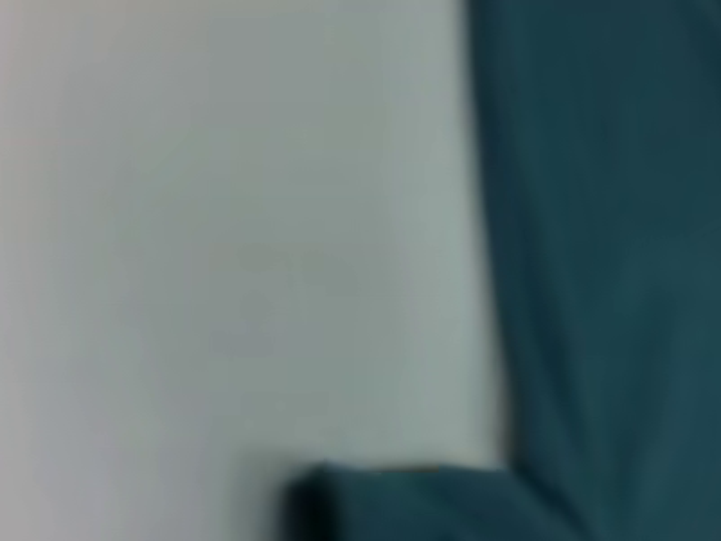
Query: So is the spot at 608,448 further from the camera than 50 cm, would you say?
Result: no
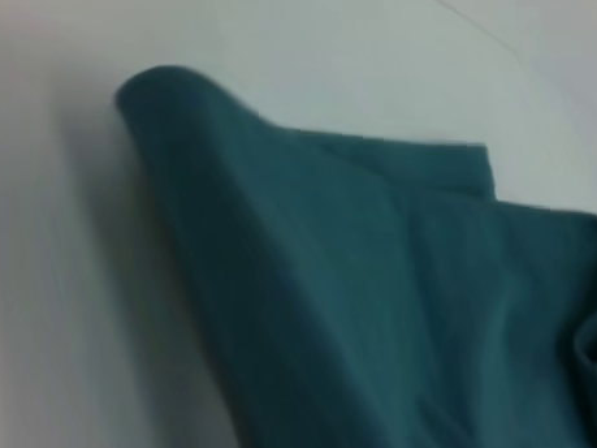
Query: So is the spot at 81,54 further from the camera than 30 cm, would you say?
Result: no
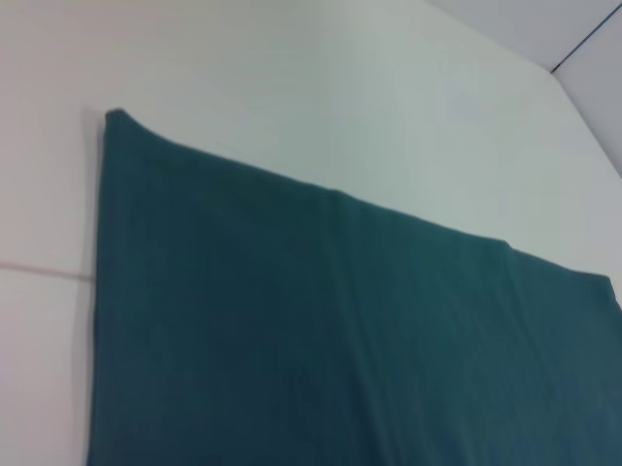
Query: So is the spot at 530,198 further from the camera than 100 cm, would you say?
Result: no
